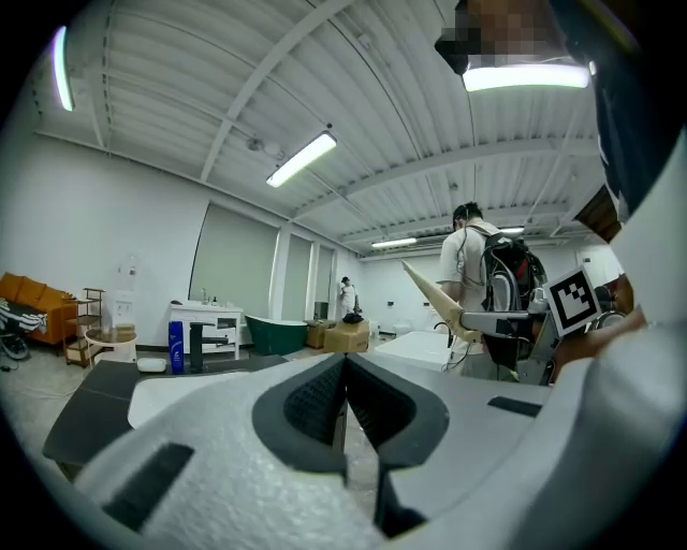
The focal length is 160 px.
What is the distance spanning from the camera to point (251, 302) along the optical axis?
300.4 cm

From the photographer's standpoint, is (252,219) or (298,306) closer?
(252,219)

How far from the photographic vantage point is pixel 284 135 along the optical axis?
62.27 inches

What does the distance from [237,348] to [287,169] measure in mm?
2659

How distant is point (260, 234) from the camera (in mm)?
3219

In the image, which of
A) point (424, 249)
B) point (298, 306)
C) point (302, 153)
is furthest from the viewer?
point (424, 249)

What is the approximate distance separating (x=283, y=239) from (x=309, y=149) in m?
2.399

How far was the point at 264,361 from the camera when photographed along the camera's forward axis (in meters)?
0.674

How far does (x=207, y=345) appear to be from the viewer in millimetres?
1775

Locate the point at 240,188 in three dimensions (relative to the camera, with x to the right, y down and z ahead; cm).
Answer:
(-191.7, -159.6, 252.4)

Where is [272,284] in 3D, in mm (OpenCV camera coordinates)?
(-1566, 225, 3368)

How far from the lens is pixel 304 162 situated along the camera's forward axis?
1.633m

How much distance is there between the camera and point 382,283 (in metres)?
5.314

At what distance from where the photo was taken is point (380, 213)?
3.371 m

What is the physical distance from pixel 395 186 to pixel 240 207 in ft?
9.670

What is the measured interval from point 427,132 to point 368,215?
2.171m

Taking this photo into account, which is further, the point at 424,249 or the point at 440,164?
the point at 424,249

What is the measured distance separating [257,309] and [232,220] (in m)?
1.866

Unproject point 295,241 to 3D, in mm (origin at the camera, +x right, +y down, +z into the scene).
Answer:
(-1205, -823, 3933)

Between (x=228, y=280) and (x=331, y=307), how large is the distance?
9.824 ft

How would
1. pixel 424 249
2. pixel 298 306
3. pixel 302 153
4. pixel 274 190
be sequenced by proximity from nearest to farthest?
pixel 302 153
pixel 274 190
pixel 298 306
pixel 424 249

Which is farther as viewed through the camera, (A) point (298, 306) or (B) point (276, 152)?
(A) point (298, 306)

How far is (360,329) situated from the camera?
123.22 inches
